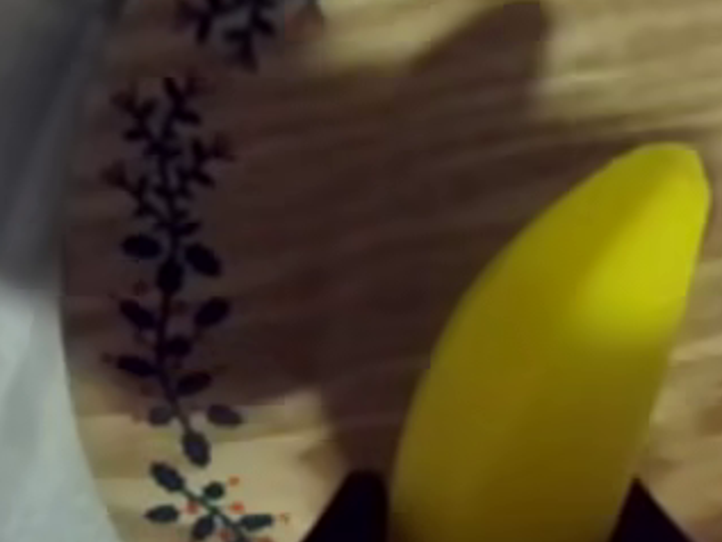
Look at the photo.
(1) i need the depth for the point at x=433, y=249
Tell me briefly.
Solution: The camera is 174 mm from the point at x=433, y=249.
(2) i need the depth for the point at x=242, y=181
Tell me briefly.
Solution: The camera is 166 mm from the point at x=242, y=181.
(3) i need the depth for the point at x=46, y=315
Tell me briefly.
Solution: The camera is 187 mm from the point at x=46, y=315.
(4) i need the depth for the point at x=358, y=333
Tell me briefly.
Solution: The camera is 180 mm from the point at x=358, y=333.
